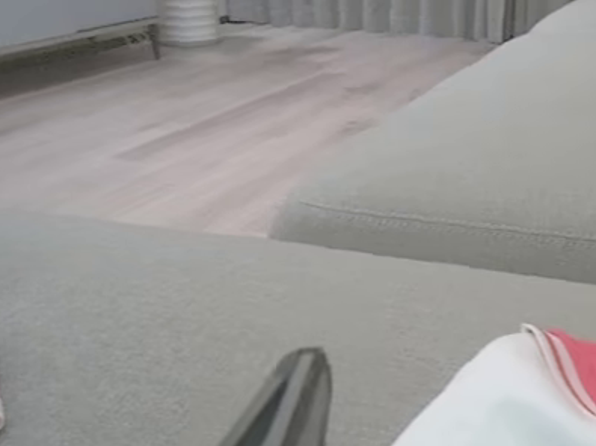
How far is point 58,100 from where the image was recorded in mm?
2734

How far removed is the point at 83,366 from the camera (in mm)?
358

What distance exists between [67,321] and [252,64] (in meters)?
2.94

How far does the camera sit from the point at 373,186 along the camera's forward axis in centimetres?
68.3

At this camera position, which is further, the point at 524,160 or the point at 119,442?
the point at 524,160

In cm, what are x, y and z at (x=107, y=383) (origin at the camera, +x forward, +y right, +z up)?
(34.3, -8.1, -7.1)

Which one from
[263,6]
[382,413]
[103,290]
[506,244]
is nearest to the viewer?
[382,413]

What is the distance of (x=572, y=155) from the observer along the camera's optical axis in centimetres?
66.5

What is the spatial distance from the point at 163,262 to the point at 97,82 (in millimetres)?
2609

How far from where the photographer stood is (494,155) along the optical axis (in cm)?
68.6

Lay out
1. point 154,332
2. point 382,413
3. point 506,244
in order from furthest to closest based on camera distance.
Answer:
point 506,244, point 154,332, point 382,413

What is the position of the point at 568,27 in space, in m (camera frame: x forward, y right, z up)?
(1.511, 0.555, 0.410)

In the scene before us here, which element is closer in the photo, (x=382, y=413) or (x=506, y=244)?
(x=382, y=413)

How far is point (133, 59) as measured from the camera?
11.054 feet

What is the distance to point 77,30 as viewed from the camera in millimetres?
2972

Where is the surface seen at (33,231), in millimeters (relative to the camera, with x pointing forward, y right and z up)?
(566, -177, -8)

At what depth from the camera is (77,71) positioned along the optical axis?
3.20 m

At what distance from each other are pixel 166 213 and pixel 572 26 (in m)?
0.94

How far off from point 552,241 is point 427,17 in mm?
3491

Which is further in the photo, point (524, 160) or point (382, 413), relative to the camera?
point (524, 160)

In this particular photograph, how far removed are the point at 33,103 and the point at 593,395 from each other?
2673mm

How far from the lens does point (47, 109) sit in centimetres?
261.0

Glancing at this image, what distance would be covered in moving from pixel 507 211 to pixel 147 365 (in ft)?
1.19
